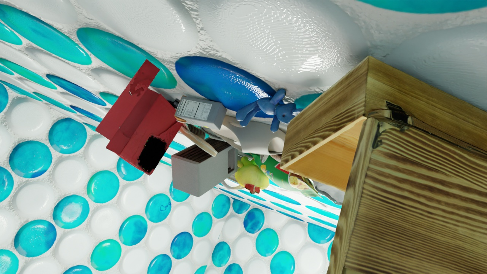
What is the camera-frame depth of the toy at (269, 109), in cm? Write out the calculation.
Edges: (235, 117), (302, 109)
Actual size across the view ~ 14.1 cm
Size in pixels = sqrt((302 - 235)**2 + (117 - 109)**2) = 67 px
Focal length ~ 350 px
Depth = focal length * actual size / size in pixels = 350 * 14.1 / 67 = 73.7 cm
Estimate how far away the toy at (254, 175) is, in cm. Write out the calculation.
Edges: (240, 158), (265, 188)
Actual size across the view ~ 14.9 cm
Size in pixels = sqrt((265 - 240)**2 + (188 - 158)**2) = 39 px
Depth = focal length * actual size / size in pixels = 350 * 14.9 / 39 = 133.7 cm
